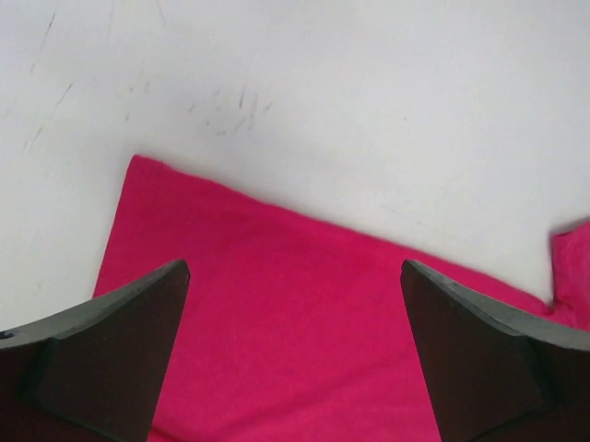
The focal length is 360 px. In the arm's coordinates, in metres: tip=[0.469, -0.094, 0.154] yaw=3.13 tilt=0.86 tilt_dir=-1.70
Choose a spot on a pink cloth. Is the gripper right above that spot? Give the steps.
Pink cloth: pixel (293, 349)
Going straight down, the gripper lands at: (269, 244)
Gap right in the image ≈ 0.019 m
Gap up in the image ≈ -0.086 m
Image right, in the arm's axes = (cos(yaw), sin(yaw)) = (cos(3.13), sin(3.13)) = (-1.000, 0.012)
Image up, in the arm's axes = (-sin(yaw), cos(yaw)) = (-0.012, -1.000)
Move = gap right · image right + gap up · image up = 0.019 · (-1.000, 0.012) + (-0.086) · (-0.012, -1.000) = (-0.018, 0.086) m
Goal = tip + move = (0.469, -0.094) + (-0.018, 0.086) = (0.451, -0.008) m
Distance to move = √((-0.018)² + 0.086²) = 0.088 m
Lined up (within 0.02 m)? 0.088 ≥ 0.02, so no
